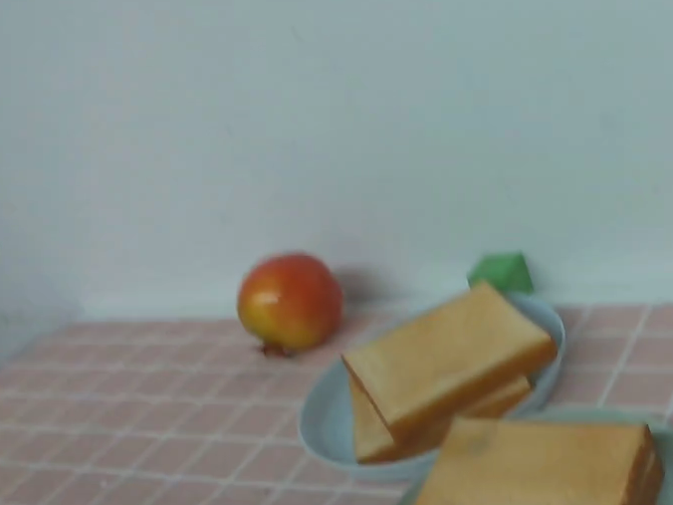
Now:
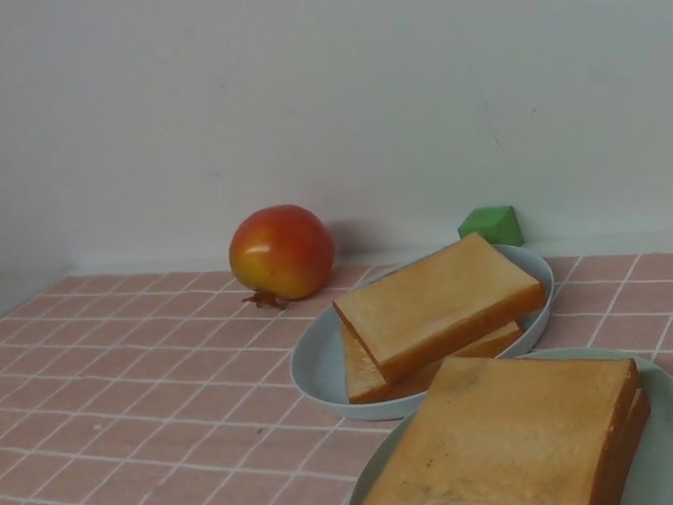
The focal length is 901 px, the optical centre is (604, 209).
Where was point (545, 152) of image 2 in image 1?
[554, 202]
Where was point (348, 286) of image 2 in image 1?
[356, 334]
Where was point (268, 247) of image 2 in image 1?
[276, 297]
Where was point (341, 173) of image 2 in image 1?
[350, 221]
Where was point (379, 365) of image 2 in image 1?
[388, 423]
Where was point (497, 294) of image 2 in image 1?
[507, 349]
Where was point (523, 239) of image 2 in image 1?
[532, 286]
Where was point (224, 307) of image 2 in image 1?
[232, 357]
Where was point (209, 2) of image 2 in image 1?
[218, 53]
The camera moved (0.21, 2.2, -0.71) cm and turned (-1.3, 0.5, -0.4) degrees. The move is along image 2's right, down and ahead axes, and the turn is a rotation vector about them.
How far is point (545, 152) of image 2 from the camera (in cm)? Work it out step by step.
Match in image 1: (554, 202)
Lens distortion: small
Without the rotation = (554, 202) rotated by (1.3, -0.5, 0.4) degrees = (546, 181)
Shift in y = 181 − 152 = 29 px
Pixels from centre = 181 − 209 = -28 px
Depth = (focal length × move down − pixels from centre × move ahead) / shift = (901 × 2.2 − (-28) × (-0.71)) / 29 = (1982.2 − 19.88) / 29 = 1962.32 / 29 = 67.7 cm
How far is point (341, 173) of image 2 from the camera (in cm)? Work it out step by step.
Match in image 1: (350, 221)
Lens distortion: small
Without the rotation = (350, 221) rotated by (1.3, -0.5, 0.4) degrees = (341, 199)
Shift in y = 199 − 173 = 26 px
Pixels from centre = 199 − 209 = -10 px
Depth = (focal length × move down − pixels from centre × move ahead) / shift = (901 × 2.2 − (-10) × (-0.71)) / 26 = (1982.2 − 7.1) / 26 = 1975.1 / 26 = 76.0 cm
